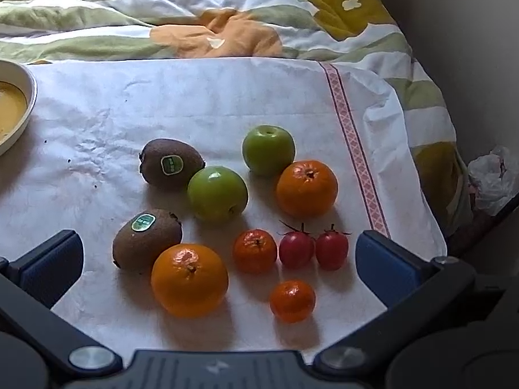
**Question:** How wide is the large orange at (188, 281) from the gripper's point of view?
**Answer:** About 6.1 centimeters.

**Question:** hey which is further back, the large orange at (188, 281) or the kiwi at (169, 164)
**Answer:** The kiwi.

